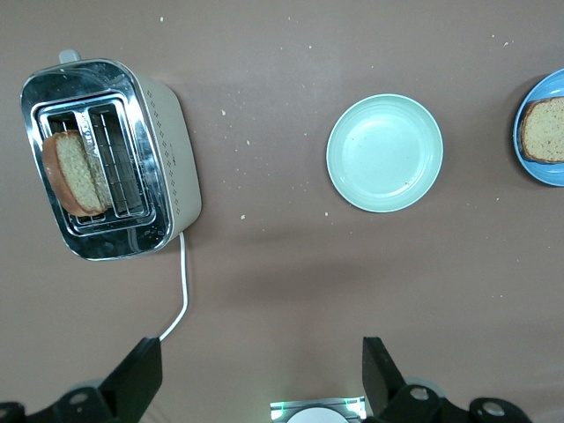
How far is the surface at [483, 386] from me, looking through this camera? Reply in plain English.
The estimated depth of the surface at [483, 386] from the camera is 0.692m.
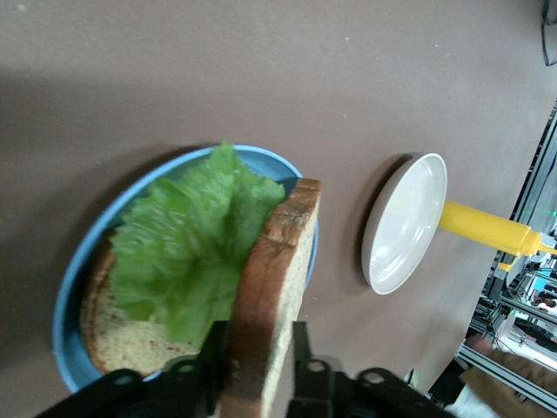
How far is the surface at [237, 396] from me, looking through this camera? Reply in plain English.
The estimated depth of the surface at [237, 396] from the camera is 0.129m.
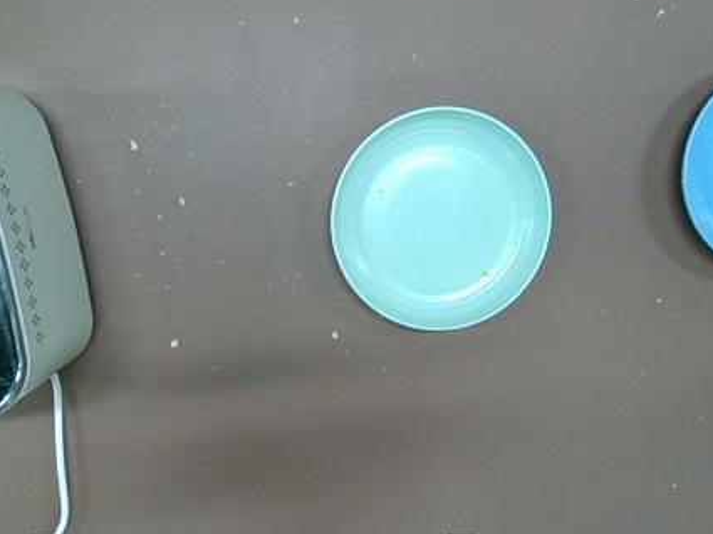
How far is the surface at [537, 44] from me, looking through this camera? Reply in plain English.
The estimated depth of the surface at [537, 44] from the camera is 0.606m.
